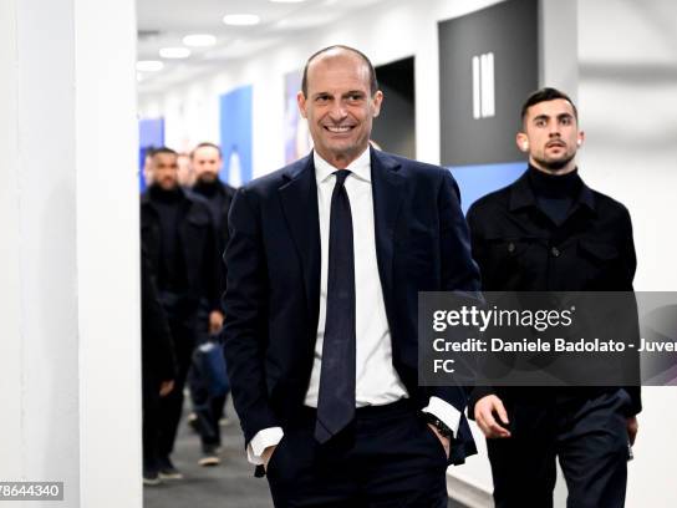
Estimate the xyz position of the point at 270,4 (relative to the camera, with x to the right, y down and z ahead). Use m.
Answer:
(-0.49, -1.79, 9.49)

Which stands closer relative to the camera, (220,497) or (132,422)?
(132,422)

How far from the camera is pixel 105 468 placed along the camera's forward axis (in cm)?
400

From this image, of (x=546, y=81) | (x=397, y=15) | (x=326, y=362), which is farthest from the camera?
(x=397, y=15)

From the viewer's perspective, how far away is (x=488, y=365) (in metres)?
4.29

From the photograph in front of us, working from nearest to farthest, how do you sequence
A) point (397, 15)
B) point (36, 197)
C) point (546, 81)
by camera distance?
point (36, 197)
point (546, 81)
point (397, 15)

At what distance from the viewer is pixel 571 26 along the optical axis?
5.71m

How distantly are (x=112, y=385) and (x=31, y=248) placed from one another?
599mm

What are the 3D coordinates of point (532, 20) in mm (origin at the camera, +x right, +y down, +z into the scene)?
(902, -1087, 6149)

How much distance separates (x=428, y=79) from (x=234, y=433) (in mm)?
3118

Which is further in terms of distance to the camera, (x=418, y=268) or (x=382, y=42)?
(x=382, y=42)

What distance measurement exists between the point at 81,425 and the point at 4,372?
0.67 metres

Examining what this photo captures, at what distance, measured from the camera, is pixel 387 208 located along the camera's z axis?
302 centimetres

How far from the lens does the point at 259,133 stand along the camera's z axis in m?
12.4

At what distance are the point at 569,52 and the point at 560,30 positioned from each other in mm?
146

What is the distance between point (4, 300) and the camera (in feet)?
11.0

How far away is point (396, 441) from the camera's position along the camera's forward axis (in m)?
2.97

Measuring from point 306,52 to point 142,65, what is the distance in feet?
13.0

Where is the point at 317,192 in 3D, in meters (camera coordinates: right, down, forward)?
(-0.05, -0.14, 3.09)

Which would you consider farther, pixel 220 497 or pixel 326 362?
pixel 220 497

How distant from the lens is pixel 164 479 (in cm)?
749

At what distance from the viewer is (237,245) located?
10.0ft

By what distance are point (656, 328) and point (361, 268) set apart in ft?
9.51
